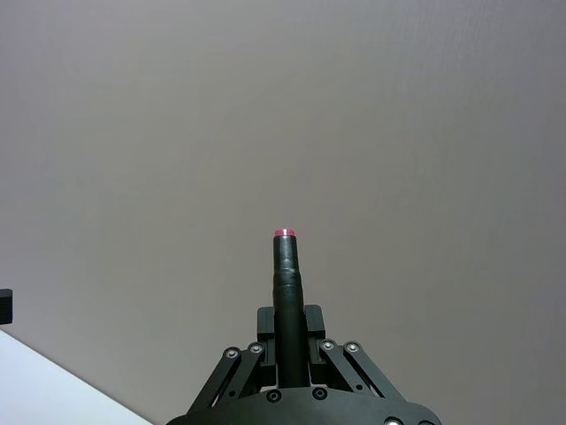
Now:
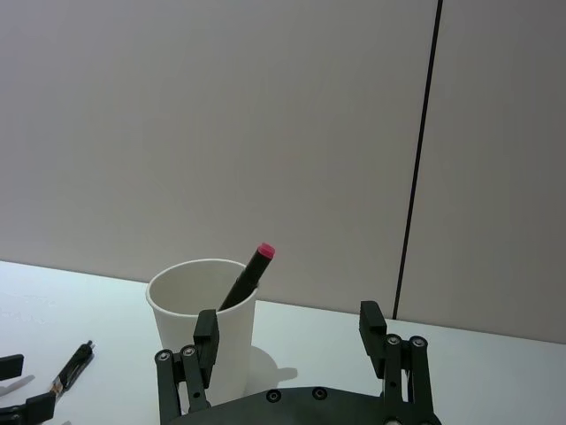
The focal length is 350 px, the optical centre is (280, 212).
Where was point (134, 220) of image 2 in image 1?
[182, 342]
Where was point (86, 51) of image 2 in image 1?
[192, 133]
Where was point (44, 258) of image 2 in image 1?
[68, 350]
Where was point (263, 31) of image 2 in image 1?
[426, 146]
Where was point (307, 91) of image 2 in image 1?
[477, 238]
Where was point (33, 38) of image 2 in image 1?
[144, 112]
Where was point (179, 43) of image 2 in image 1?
[305, 142]
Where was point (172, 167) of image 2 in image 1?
[249, 290]
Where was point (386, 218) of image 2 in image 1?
out of view
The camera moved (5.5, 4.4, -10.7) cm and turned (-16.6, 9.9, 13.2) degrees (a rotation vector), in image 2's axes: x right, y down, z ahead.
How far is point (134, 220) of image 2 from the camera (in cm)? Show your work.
Match in image 1: (182, 342)
Lens distortion: small
Corrected for the turn = (182, 342) rotated by (16.6, -9.9, -13.2) degrees = (144, 265)
Disparity in y = 265 - 220 = 45 px
Pixels from centre = 265 - 212 = 53 px
Depth = (focal length * move down - pixels from centre * move ahead) / disparity = (350 * 4.4 - 53 * (-10.7)) / 45 = (1540 - (-567.1)) / 45 = 2107.1 / 45 = 46.8 cm
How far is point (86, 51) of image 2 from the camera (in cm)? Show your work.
Match in image 1: (192, 133)
Lens distortion: small
Corrected for the turn = (192, 133) rotated by (16.6, -9.9, -13.2) degrees = (78, 42)
Disparity in y = 42 - 51 = -9 px, too small to triangulate
Estimated depth: about 38.7 cm
